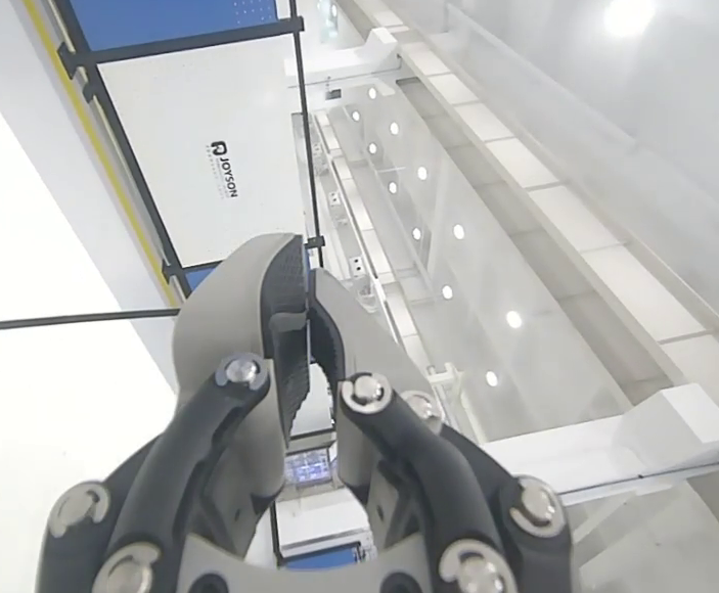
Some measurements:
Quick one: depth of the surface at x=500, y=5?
4.90 meters
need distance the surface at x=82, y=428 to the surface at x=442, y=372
6.06 meters
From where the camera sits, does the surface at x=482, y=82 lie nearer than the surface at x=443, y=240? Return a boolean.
true
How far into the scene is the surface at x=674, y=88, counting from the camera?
3.47 meters
